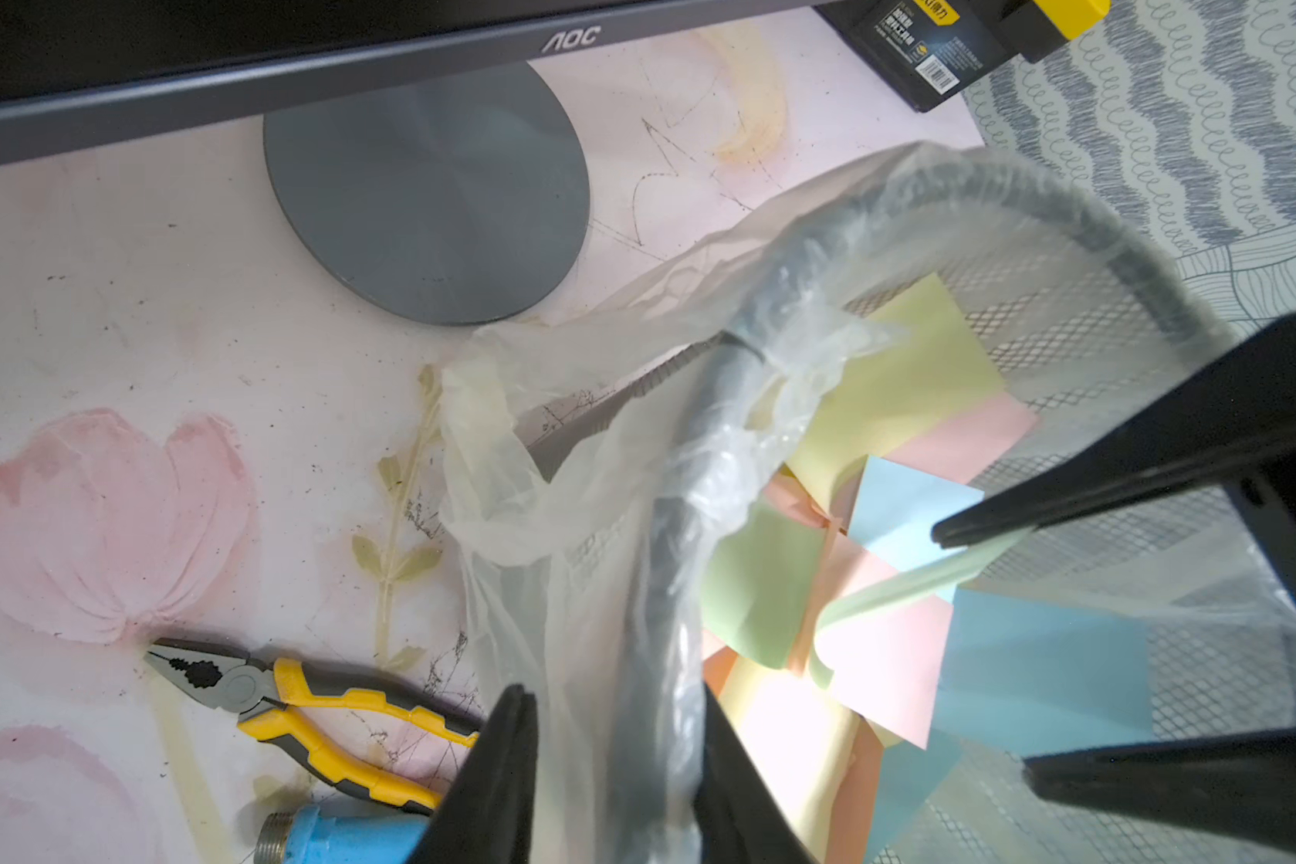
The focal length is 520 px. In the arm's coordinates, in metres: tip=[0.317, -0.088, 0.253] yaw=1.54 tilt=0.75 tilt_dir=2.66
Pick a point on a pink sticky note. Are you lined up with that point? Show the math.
Pink sticky note: pixel (956, 450)
Going straight down, the gripper lands at: (604, 712)
Offset right in the image ≈ 0.153 m
Offset up in the image ≈ 0.057 m
Image right, in the arm's axes = (cos(yaw), sin(yaw)) = (cos(1.54), sin(1.54)) = (0.031, 1.000)
Image up, in the arm's axes = (-sin(yaw), cos(yaw)) = (-1.000, 0.031)
Move = offset right * image right + offset up * image up = 0.153 * (0.031, 1.000) + 0.057 * (-1.000, 0.031) = (-0.052, 0.155) m
New position = tip + move = (0.317, -0.088) + (-0.052, 0.155) = (0.265, 0.067) m
Length of the move = sqrt((-0.052)^2 + 0.155^2) = 0.163 m
Lined up (within 0.02 m)? 0.163 >= 0.02, so no
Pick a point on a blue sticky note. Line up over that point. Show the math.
Blue sticky note: pixel (1043, 682)
Going straight down, the gripper lands at: (604, 712)
Offset right in the image ≈ 0.185 m
Offset up in the image ≈ -0.021 m, ignoring height (the point only appears above the landing spot because of the viewpoint)
Image right, in the arm's axes = (cos(yaw), sin(yaw)) = (cos(1.54), sin(1.54)) = (0.031, 1.000)
Image up, in the arm's axes = (-sin(yaw), cos(yaw)) = (-1.000, 0.031)
Move = offset right * image right + offset up * image up = 0.185 * (0.031, 1.000) + (-0.021) * (-1.000, 0.031) = (0.027, 0.184) m
New position = tip + move = (0.317, -0.088) + (0.027, 0.184) = (0.344, 0.096) m
Length of the move = sqrt(0.027^2 + 0.184^2) = 0.186 m
Lined up already (within 0.02 m)? 0.186 >= 0.02, so no
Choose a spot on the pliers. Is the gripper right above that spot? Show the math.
Pliers: pixel (231, 682)
Going straight down, the gripper lands at: (604, 712)
Offset right in the image ≈ -0.106 m
Offset up in the image ≈ -0.036 m, ignoring height (the point only appears above the landing spot because of the viewpoint)
Image right, in the arm's axes = (cos(yaw), sin(yaw)) = (cos(1.54), sin(1.54)) = (0.031, 1.000)
Image up, in the arm's axes = (-sin(yaw), cos(yaw)) = (-1.000, 0.031)
Move = offset right * image right + offset up * image up = -0.106 * (0.031, 1.000) + (-0.036) * (-1.000, 0.031) = (0.033, -0.107) m
New position = tip + move = (0.317, -0.088) + (0.033, -0.107) = (0.350, -0.195) m
Length of the move = sqrt(0.033^2 + (-0.107)^2) = 0.112 m
Lined up (within 0.02 m)? 0.112 >= 0.02, so no
